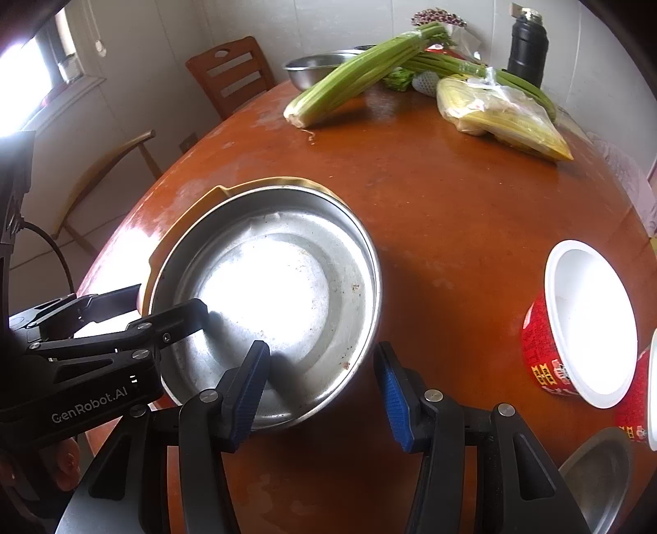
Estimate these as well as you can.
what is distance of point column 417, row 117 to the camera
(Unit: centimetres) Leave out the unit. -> 29.1
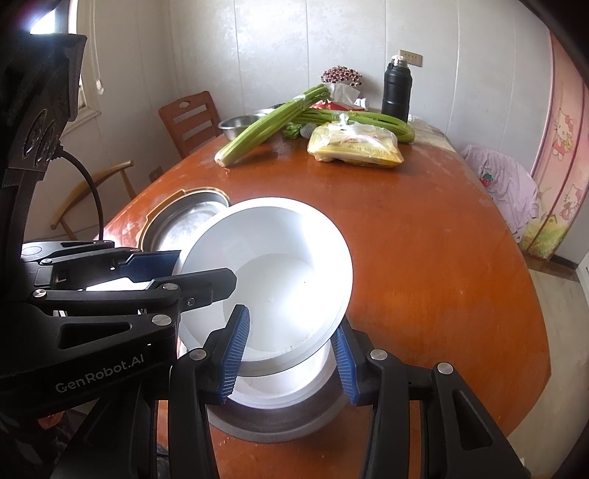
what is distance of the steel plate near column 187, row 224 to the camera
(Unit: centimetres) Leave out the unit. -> 30.4
